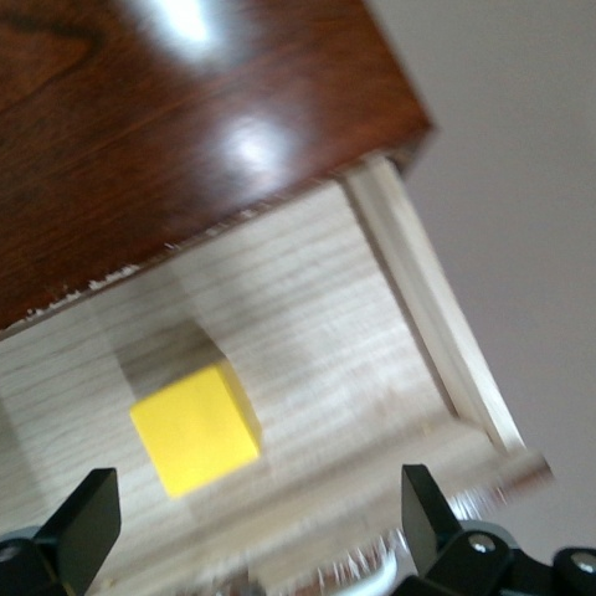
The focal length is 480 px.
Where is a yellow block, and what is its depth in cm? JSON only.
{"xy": [196, 425], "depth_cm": 22.4}
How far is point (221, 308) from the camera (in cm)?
28.3
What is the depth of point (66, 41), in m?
0.20
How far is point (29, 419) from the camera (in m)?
0.28
